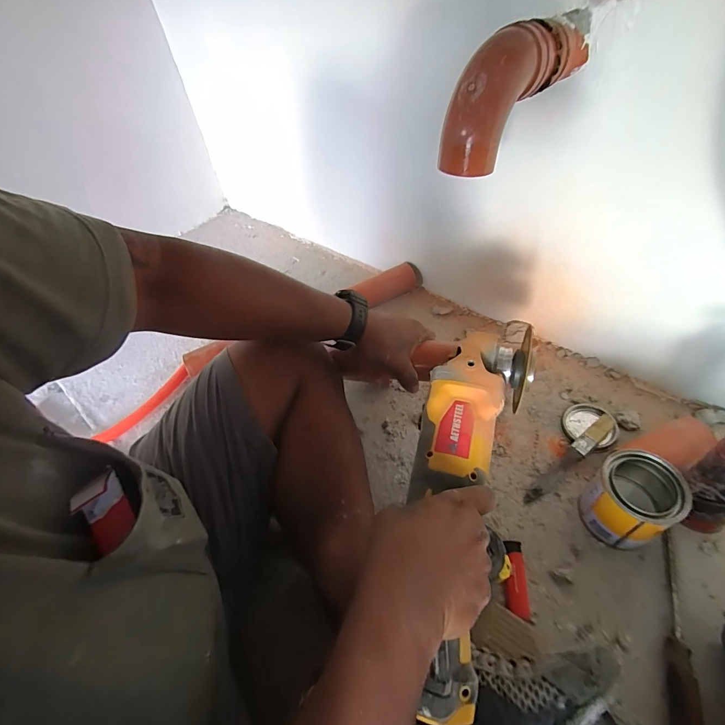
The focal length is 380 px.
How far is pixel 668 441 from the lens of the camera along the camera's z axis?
1.664ft

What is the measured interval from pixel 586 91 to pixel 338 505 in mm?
551

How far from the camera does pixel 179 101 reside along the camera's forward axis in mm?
877

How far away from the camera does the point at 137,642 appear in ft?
0.762

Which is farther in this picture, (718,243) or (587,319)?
(587,319)

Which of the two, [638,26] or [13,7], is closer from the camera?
[638,26]

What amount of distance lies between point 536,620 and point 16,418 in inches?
20.34

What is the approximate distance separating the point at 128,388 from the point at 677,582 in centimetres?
89.8

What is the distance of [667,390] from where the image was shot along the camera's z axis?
57.8 cm

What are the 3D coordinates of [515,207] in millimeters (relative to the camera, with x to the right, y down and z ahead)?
(234, -238, 571)

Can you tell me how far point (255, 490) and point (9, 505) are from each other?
0.826ft

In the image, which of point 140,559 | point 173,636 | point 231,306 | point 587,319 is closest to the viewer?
point 140,559

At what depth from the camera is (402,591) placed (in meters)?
0.246

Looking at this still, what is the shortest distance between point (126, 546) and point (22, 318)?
0.148m

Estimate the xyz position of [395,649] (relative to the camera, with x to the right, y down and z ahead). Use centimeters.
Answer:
(1.9, 16.5, 22.5)

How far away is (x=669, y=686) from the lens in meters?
0.380

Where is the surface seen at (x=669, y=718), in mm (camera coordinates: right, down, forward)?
(293, 338, 366)

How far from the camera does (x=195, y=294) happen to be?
356 mm

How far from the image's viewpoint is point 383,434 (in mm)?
614

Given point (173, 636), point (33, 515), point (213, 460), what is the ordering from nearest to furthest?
point (33, 515) < point (173, 636) < point (213, 460)

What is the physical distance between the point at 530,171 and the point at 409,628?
0.558 m

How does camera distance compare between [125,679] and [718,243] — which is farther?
[718,243]

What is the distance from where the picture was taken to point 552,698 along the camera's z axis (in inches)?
12.54
